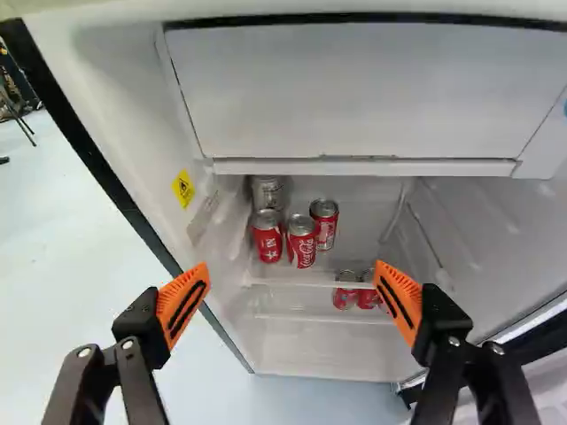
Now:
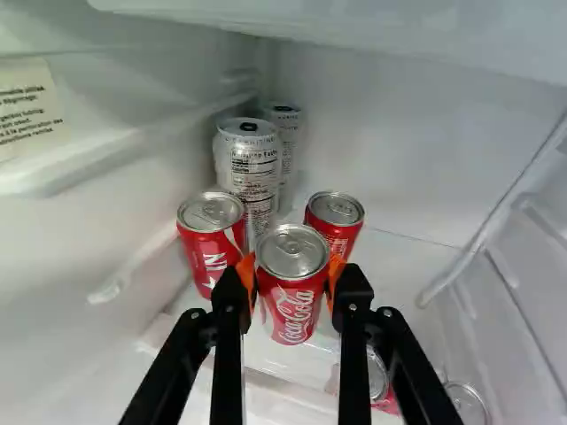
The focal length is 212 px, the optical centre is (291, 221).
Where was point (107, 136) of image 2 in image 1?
[229, 198]
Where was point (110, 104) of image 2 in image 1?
[228, 186]
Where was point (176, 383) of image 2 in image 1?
on the gripper
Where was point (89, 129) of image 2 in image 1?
[226, 197]
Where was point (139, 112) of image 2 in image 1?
[232, 184]
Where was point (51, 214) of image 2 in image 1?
[223, 229]
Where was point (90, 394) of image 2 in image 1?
[232, 301]
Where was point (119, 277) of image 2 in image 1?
[236, 250]
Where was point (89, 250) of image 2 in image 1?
[229, 240]
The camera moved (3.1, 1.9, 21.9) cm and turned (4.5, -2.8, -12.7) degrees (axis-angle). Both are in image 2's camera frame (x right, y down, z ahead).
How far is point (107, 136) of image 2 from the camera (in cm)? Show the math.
In image 1: (229, 198)
Lens distortion: small
Corrected for the turn = (229, 198) rotated by (-4.5, 2.8, 12.7) degrees = (245, 203)
Disparity in x = 245 - 107 = 138 px
Pixels from centre = 245 - 291 = -46 px
Depth = (focal length × move right - pixels from centre × move ahead) / disparity = (212 × 3.1 - (-46) × 21.9) / 138 = (657.2 - (-1007.4)) / 138 = 1664.6 / 138 = 12.1 cm
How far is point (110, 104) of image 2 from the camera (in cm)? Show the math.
In image 1: (228, 186)
Lens distortion: small
Corrected for the turn = (228, 186) rotated by (-4.5, 2.8, 12.7) degrees = (247, 192)
Disparity in x = 247 - 110 = 137 px
Pixels from centre = 247 - 291 = -44 px
Depth = (focal length × move right - pixels from centre × move ahead) / disparity = (212 × 3.1 - (-44) × 21.9) / 137 = (657.2 - (-963.6)) / 137 = 1620.8 / 137 = 11.8 cm
